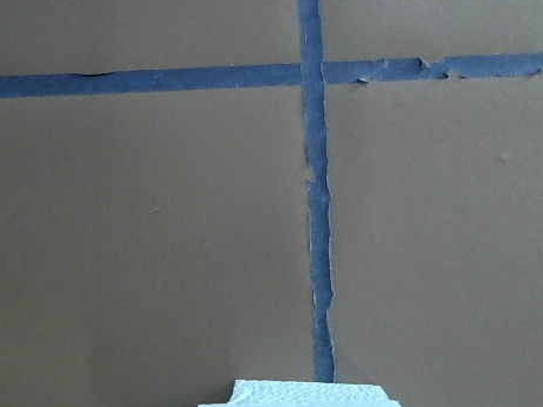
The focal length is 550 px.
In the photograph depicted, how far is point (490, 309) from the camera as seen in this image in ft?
0.763

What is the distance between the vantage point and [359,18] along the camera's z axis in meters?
0.243

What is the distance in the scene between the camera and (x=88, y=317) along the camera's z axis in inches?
9.11

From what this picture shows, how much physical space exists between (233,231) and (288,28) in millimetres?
92

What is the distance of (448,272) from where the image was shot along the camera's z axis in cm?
23.4

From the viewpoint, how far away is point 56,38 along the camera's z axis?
0.241 metres

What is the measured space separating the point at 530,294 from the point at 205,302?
137 mm

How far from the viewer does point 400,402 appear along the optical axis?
229 mm

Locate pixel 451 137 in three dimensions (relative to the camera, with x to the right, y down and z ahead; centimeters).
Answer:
(7.7, -2.8, 23.8)

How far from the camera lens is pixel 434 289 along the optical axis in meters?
0.233

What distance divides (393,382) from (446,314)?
0.036 metres

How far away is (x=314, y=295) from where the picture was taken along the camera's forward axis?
0.233 metres

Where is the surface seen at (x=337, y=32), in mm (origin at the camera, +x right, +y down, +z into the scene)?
(29, -75, 242)

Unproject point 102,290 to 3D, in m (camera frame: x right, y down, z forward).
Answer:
(-0.072, 0.037, 0.232)

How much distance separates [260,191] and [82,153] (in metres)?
0.079

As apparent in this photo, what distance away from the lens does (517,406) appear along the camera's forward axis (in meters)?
0.229

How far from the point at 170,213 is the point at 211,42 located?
3.05 inches

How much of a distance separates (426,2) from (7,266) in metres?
0.215
